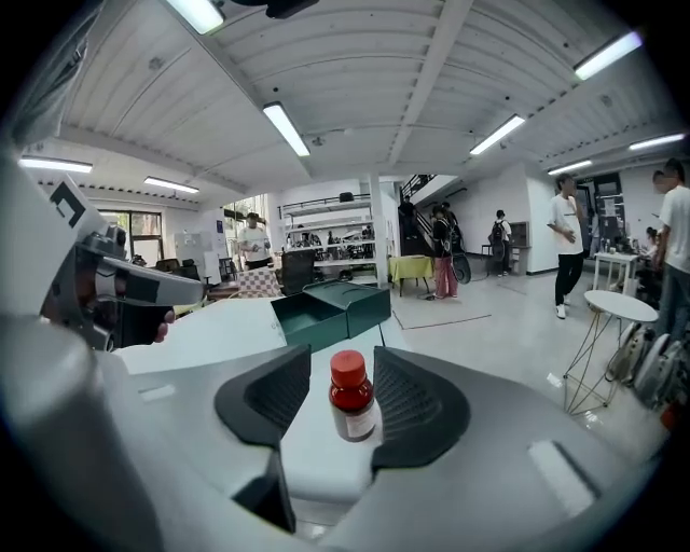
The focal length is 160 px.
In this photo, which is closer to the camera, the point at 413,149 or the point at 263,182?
the point at 413,149

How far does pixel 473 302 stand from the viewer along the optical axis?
6.939 feet

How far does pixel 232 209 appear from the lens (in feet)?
17.852

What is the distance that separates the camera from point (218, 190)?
3548 mm

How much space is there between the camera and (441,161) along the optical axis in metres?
3.201

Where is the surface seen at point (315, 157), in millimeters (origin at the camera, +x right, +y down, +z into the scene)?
(-620, -2380, 2995)

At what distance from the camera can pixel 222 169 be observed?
8.727 ft

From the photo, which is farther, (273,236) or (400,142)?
(273,236)

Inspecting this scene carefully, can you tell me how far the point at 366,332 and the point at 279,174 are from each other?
14.232 feet

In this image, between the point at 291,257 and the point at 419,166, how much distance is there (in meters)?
3.712

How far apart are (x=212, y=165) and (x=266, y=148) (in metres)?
1.233

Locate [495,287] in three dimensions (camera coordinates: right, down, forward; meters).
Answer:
(2.906, 0.303, 2.501)

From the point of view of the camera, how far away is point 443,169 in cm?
332.8

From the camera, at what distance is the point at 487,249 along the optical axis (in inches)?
155.45

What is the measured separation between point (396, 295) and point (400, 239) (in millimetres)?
3359

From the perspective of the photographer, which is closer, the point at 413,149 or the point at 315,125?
the point at 315,125

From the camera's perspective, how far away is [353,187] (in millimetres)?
7947

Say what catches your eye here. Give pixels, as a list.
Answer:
- red cap (347, 369)
- small white side table (621, 307)
